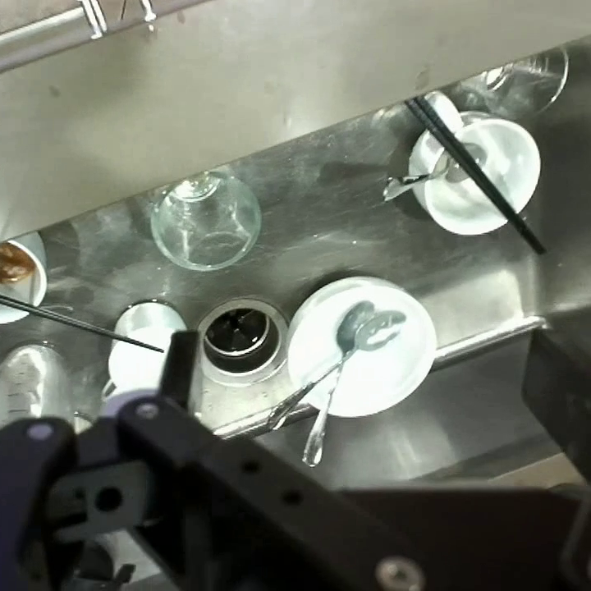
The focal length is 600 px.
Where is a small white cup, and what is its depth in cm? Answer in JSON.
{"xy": [150, 321], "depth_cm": 62.3}
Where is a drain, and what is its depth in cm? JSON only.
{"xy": [241, 327], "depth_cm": 70.3}
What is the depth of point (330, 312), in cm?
66.4
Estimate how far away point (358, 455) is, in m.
0.680
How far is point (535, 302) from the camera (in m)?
0.712
